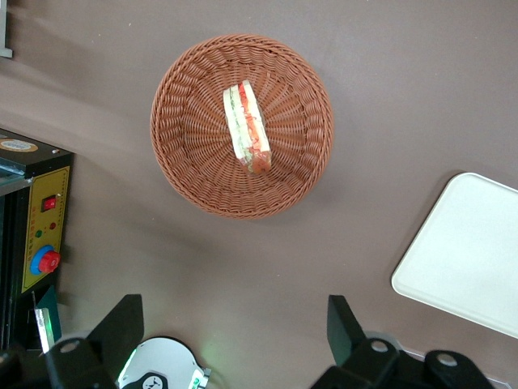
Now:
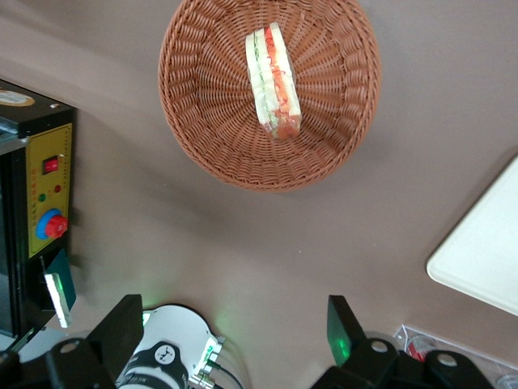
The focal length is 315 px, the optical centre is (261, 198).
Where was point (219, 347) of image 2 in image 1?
[206, 380]
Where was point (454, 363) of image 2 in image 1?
on the gripper
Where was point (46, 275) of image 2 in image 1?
[36, 310]
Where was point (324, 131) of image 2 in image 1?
[292, 165]
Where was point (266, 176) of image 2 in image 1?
[244, 205]
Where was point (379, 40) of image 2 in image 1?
[330, 92]
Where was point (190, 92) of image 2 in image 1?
[177, 137]
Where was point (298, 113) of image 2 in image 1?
[268, 149]
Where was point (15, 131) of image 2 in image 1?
[22, 172]
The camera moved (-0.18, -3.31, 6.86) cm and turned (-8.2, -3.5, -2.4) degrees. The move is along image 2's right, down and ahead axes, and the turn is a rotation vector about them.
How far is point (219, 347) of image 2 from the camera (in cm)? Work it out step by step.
Same point in image 1: (206, 380)
Lens distortion: small
Corrected for the turn = (206, 380) rotated by (8.2, 3.5, 2.4) degrees = (223, 321)
Shift in y = 321 − 347 = -26 px
Pixels from centre = 321 − 198 = 123 px
Depth = (focal length × move down − pixels from centre × move ahead) ÷ shift = (315 × (-3.31) − 123 × 6.86) ÷ (-26) = (-1042.65 − 843.78) ÷ (-26) = -1886.43 ÷ (-26) = 72.6 cm
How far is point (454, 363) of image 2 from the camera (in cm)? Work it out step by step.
Same point in image 1: it moves with the camera, so can't triangulate
Estimated depth ≈ 9.3 cm
